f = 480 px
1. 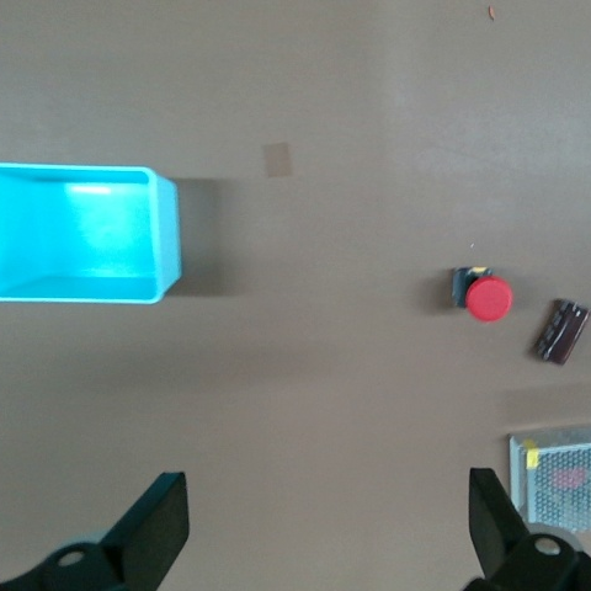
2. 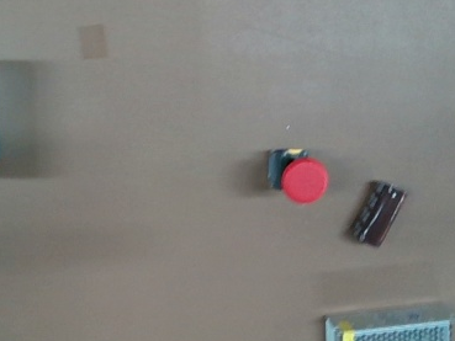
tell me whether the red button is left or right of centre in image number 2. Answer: right
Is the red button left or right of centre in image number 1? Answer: right
